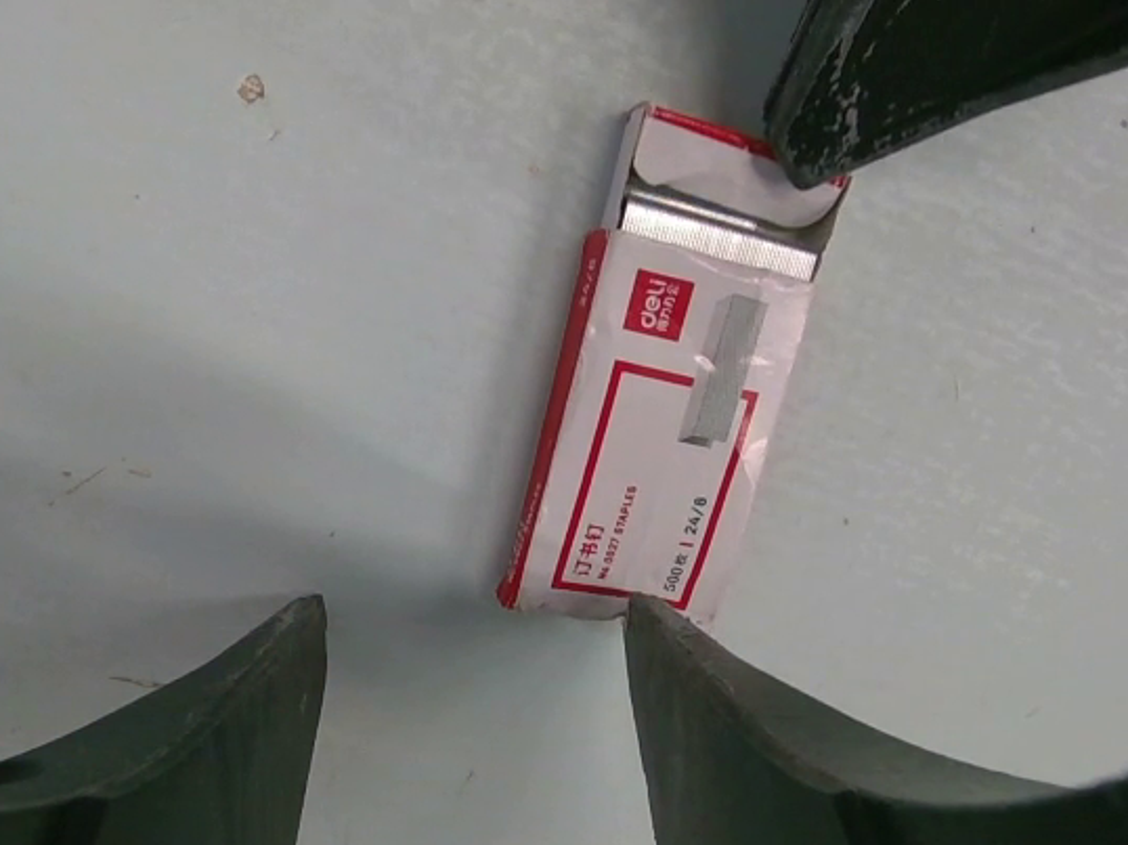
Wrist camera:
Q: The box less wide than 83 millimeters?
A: Yes.
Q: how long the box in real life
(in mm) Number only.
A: 87
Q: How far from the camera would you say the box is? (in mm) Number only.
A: 138
